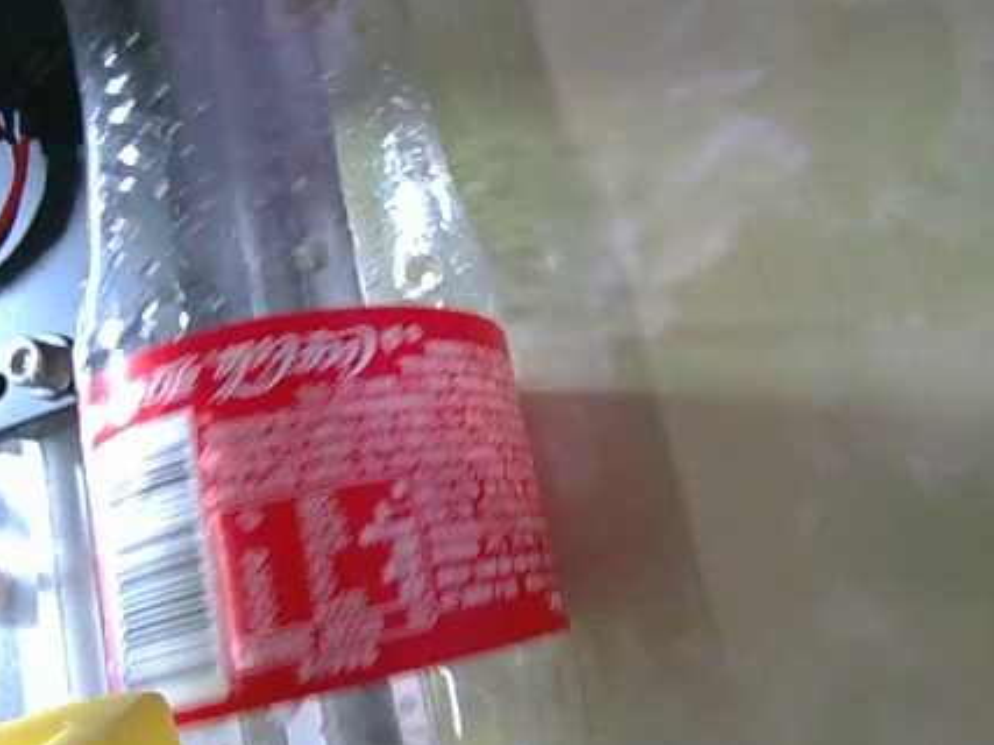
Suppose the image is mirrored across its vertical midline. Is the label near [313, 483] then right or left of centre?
right

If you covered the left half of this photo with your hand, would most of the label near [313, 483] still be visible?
no

